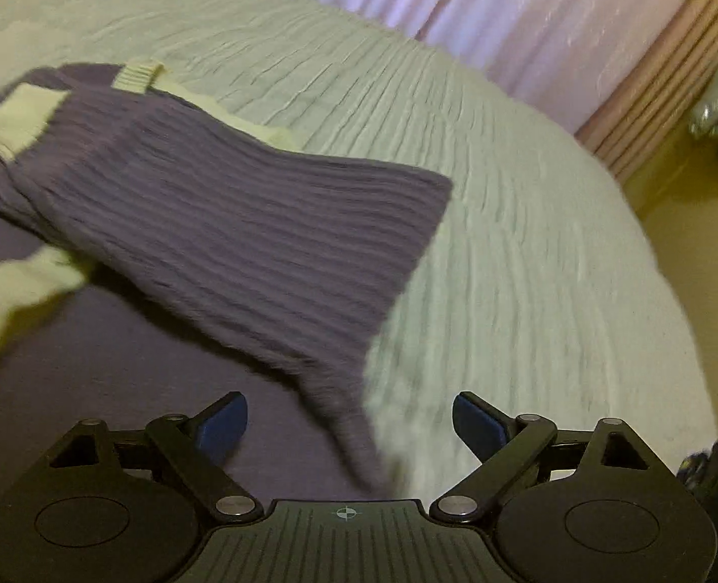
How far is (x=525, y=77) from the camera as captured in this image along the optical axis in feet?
3.76

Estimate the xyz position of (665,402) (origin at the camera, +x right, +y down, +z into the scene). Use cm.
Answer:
(33.6, 11.6, 29.7)

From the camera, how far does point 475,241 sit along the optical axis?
30.2cm

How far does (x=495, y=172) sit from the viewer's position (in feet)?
1.43

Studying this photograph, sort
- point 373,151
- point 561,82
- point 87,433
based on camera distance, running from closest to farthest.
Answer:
1. point 87,433
2. point 373,151
3. point 561,82

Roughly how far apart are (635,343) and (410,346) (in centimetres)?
31.8

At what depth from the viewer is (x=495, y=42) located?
108.8 centimetres

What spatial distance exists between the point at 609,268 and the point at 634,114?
1.19m

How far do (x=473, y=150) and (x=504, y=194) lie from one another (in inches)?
3.38

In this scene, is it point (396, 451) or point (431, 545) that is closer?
point (431, 545)

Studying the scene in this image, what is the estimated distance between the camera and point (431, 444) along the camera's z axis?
168mm

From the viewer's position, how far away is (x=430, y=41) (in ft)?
3.73

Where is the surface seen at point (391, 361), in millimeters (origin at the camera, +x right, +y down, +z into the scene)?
(16, 35, 188)

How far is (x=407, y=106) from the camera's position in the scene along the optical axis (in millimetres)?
449

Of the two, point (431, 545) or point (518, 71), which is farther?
point (518, 71)

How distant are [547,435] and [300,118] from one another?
31.3 cm

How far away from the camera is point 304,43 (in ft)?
1.56

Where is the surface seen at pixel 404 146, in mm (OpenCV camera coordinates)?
(46, -147, 358)

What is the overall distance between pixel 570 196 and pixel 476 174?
256 millimetres

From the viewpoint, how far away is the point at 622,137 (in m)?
1.14

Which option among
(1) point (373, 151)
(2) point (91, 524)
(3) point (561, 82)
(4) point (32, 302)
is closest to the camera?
(2) point (91, 524)

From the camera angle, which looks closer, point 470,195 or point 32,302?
point 32,302

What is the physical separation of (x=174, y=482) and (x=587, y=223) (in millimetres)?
592
